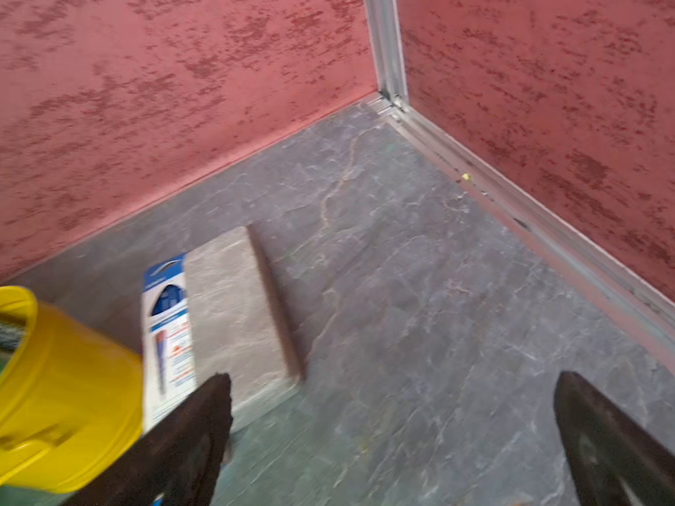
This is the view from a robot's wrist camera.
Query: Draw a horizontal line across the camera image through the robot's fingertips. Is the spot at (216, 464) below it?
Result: yes
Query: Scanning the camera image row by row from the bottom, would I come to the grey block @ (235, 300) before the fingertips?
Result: no
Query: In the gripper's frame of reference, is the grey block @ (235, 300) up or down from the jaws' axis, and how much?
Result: down: 0.106 m
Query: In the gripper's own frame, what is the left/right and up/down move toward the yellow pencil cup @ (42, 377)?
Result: left: 0.201 m; down: 0.083 m
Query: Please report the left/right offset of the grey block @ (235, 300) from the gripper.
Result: left: 0.130 m
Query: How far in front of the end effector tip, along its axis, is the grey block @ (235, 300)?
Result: 0.157 m
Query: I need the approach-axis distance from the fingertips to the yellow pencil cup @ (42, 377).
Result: 0.069 m
